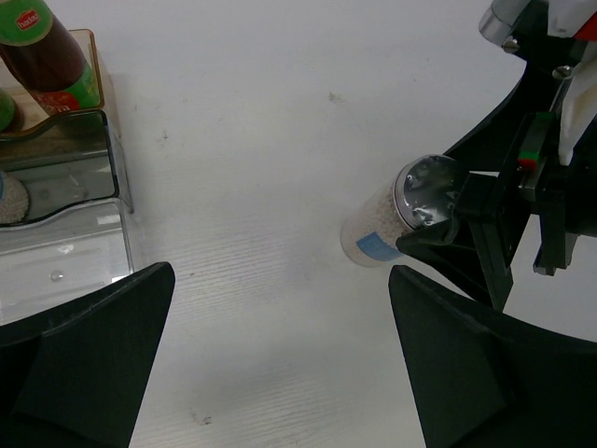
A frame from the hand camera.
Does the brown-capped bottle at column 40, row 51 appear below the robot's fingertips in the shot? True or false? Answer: false
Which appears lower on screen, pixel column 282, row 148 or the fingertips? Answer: the fingertips
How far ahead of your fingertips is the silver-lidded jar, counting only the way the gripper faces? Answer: 8.3 centimetres
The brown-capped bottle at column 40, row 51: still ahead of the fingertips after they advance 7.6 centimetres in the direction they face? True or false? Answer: true
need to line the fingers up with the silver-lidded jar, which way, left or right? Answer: right
